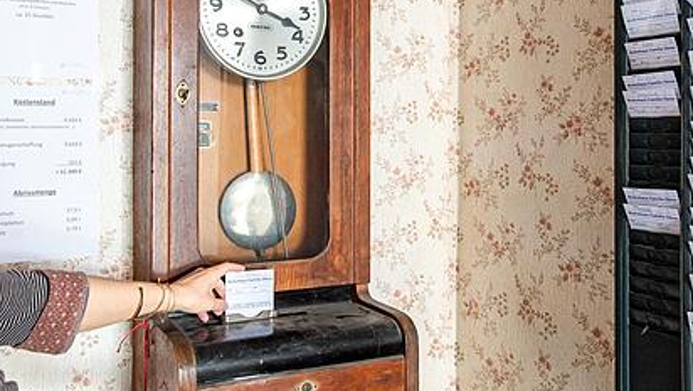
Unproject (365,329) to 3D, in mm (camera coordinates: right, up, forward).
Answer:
(28, -206, 1124)

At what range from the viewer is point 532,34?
1353 millimetres

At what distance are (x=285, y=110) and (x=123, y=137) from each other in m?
0.29

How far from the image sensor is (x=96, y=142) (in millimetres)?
1199

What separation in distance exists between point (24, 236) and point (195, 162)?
1.05 feet

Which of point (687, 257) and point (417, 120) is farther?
point (417, 120)

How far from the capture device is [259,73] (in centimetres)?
116

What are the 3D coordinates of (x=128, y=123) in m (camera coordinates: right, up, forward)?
(-0.38, 0.12, 1.23)

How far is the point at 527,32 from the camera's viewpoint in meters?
1.36

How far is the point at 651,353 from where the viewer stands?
1.05 m

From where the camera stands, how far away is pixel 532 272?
1.37 meters

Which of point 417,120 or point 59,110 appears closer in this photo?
point 59,110

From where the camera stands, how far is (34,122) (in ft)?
3.76

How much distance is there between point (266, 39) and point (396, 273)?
1.87 ft

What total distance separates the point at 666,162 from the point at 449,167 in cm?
57

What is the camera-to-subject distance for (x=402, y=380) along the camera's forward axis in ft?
3.78

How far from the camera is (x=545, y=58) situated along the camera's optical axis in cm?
133

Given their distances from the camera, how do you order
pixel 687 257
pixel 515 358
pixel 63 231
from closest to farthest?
pixel 687 257, pixel 63 231, pixel 515 358

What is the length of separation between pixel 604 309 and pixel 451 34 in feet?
2.11

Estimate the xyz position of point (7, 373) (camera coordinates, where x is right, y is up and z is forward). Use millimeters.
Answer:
(-553, -290, 1144)

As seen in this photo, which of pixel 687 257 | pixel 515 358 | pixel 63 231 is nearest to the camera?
pixel 687 257

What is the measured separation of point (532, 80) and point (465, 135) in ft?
0.70

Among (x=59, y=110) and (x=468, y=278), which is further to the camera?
(x=468, y=278)
